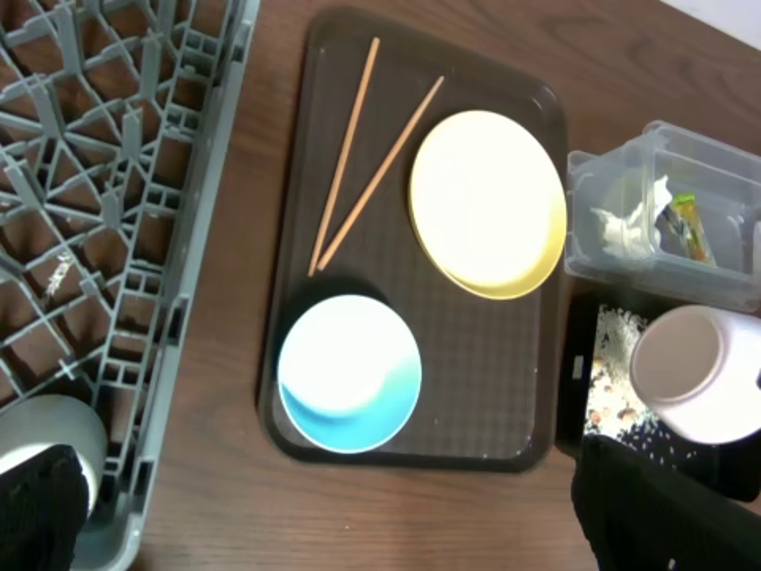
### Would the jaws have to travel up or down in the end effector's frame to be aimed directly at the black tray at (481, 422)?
Move down.

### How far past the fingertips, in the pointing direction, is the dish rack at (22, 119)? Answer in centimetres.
31 cm along the approach axis.

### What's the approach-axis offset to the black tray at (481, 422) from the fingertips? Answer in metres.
Looks like 0.32 m.

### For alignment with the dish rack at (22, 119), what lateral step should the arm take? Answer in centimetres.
21 cm left, roughly.

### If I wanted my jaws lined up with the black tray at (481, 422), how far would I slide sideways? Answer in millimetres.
It comes to 153 mm right.

